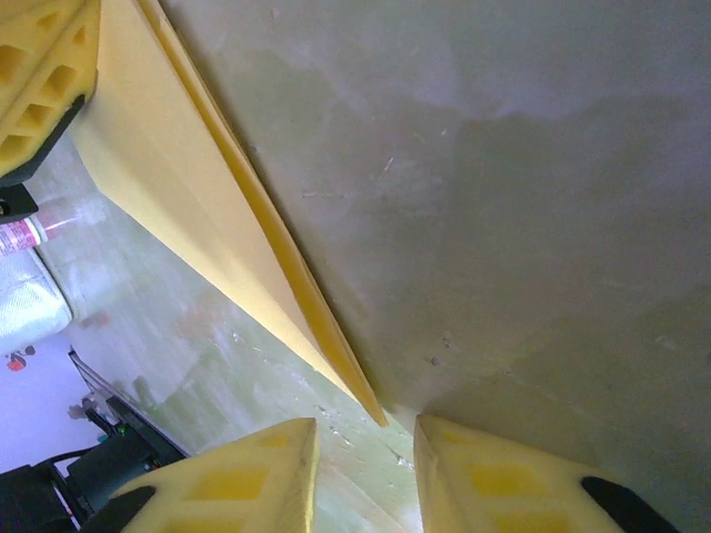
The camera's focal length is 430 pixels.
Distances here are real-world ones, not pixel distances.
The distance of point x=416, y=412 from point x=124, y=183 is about 0.121 meters.
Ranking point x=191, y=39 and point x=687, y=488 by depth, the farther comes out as point x=191, y=39.
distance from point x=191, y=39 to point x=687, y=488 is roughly 0.113 meters
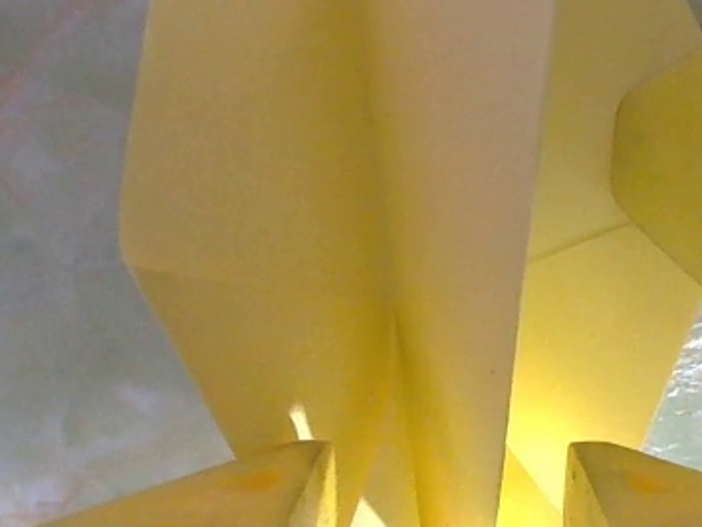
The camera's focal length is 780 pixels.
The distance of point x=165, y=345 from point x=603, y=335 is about 0.070 meters.
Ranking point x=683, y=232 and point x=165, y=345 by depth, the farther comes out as point x=165, y=345.
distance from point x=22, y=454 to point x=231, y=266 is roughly 0.059 meters
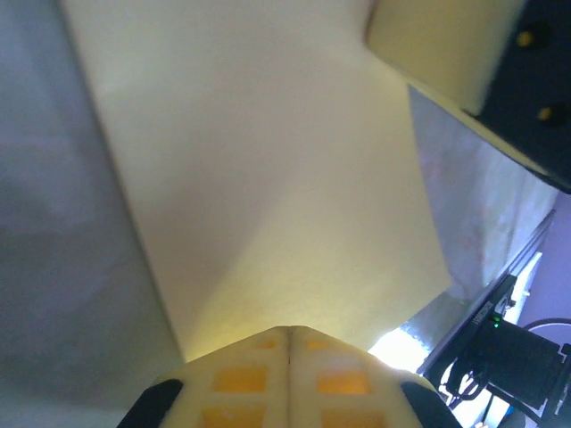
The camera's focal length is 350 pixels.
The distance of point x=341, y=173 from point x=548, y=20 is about 0.061 meters.
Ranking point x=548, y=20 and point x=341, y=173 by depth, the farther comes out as point x=341, y=173.
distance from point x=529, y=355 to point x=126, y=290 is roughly 0.361 meters
